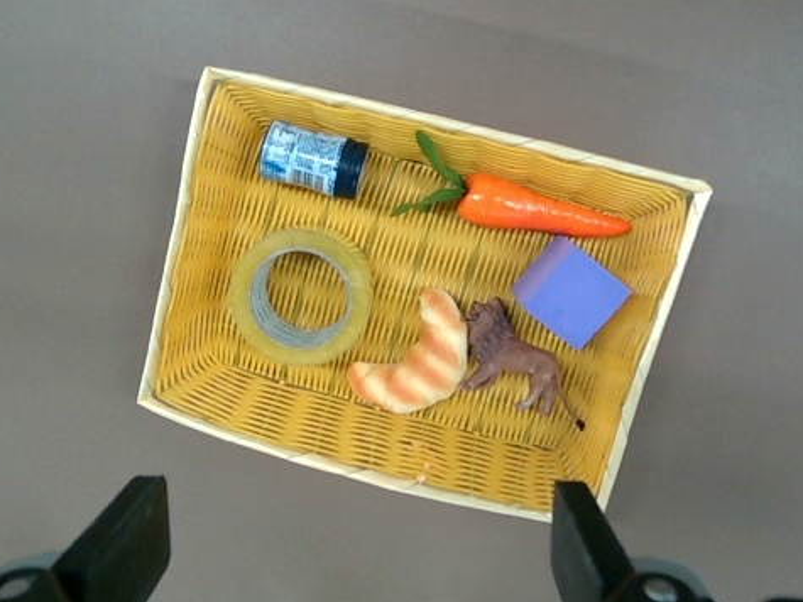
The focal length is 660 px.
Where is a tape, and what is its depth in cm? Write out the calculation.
Position in the image: (291, 344)
Opposite edges: (229, 297), (371, 297)
Apparent size = 371 - 229 = 142 px
Actual size ≈ 11.3 cm
Distance from the camera = focal length * actual size / apparent size = 660 * 11.3 / 142 = 52.5 cm
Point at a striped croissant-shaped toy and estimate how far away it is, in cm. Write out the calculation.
Position in the image: (426, 377)
Opposite edges: (375, 405), (462, 317)
Apparent size = sqrt((462 - 375)^2 + (405 - 317)^2) = 124 px
Actual size ≈ 10.4 cm
Distance from the camera = focal length * actual size / apparent size = 660 * 10.4 / 124 = 55.4 cm
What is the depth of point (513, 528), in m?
0.594
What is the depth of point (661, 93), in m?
0.536
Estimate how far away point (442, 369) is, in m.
0.536
